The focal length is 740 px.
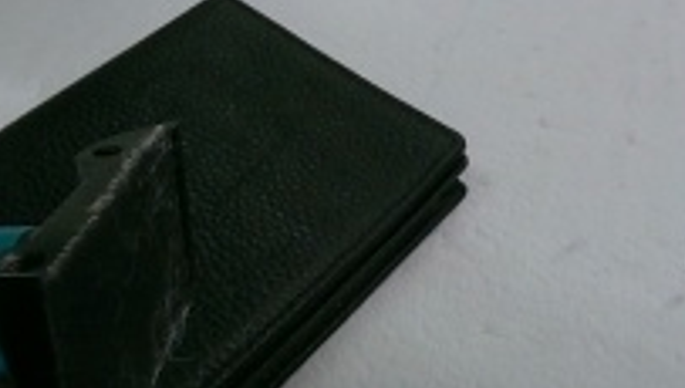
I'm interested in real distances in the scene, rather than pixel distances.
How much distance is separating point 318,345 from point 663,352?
0.076 meters

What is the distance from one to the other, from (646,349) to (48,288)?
132 mm

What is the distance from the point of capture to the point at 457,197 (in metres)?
0.184

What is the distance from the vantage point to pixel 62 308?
7.6cm

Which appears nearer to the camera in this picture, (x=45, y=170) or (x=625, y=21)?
(x=45, y=170)

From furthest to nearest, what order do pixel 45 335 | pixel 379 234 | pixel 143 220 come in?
pixel 379 234
pixel 143 220
pixel 45 335

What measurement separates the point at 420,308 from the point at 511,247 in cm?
2.9

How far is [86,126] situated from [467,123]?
9.9 centimetres

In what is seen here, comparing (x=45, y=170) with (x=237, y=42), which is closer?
(x=45, y=170)

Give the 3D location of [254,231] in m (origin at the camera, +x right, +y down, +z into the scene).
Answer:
(-0.019, 0.008, 0.162)

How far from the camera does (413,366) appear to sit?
15.9cm

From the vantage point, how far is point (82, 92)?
18.8cm

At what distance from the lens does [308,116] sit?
182 millimetres

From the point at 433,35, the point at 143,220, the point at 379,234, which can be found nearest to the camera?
the point at 143,220

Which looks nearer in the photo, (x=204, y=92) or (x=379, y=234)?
(x=379, y=234)

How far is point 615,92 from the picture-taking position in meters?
0.210

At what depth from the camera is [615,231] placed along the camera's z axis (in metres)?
0.180

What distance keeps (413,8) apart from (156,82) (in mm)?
89

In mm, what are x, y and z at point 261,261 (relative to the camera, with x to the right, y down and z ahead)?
(-17, 14, 157)

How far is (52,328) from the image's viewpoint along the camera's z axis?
7.4 centimetres

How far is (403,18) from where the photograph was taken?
233 mm

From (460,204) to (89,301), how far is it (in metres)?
0.120

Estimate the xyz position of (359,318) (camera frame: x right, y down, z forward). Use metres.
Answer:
(0.004, 0.028, 0.166)
